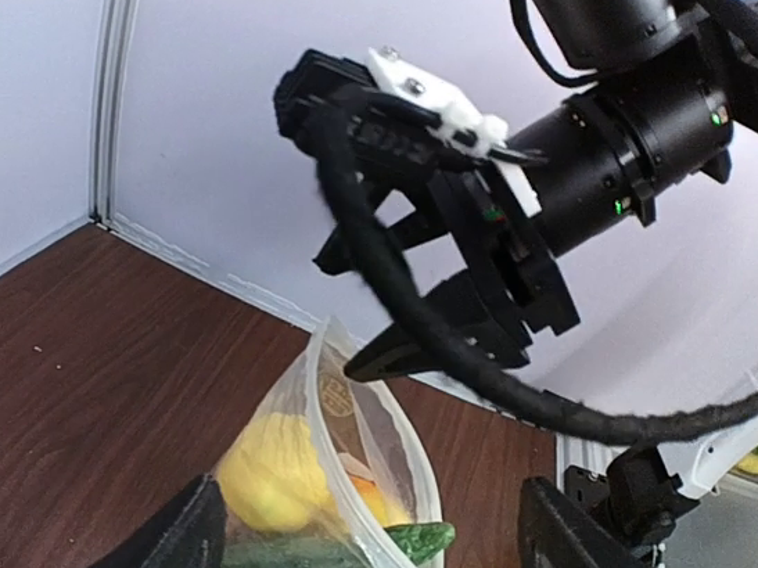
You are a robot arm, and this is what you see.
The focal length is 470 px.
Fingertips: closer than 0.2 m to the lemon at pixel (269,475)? Yep
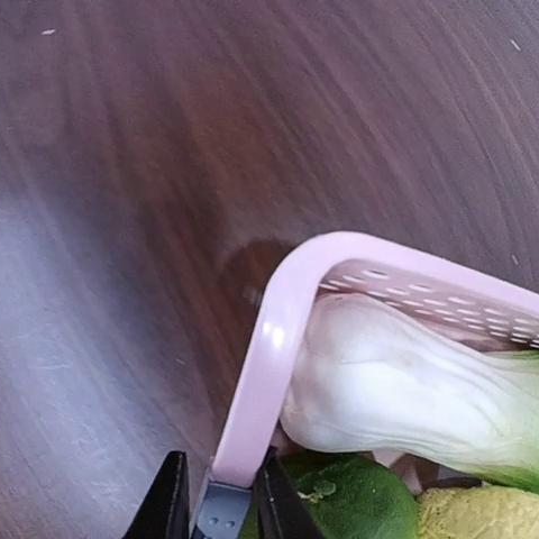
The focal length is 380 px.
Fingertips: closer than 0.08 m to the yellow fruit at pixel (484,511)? Nope
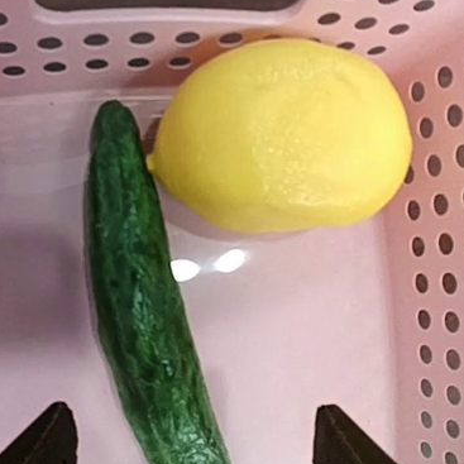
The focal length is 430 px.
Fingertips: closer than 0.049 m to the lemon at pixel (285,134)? Nope
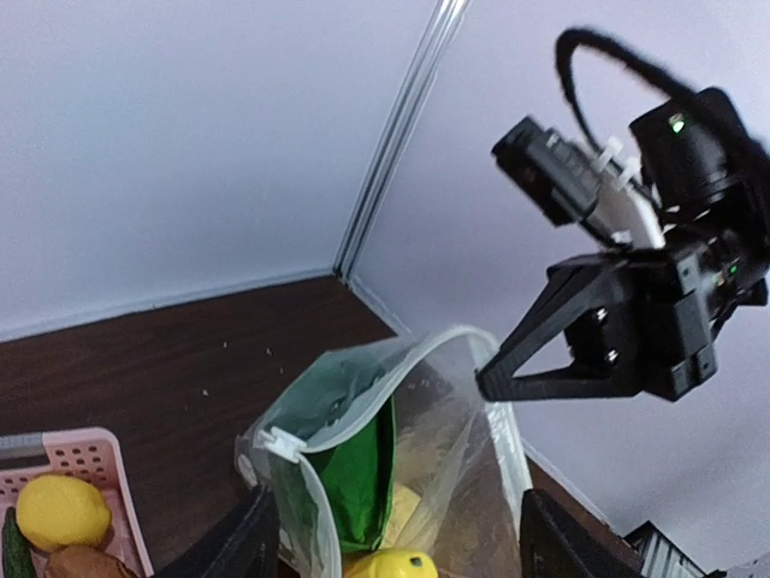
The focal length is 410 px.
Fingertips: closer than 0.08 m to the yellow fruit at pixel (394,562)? Nope
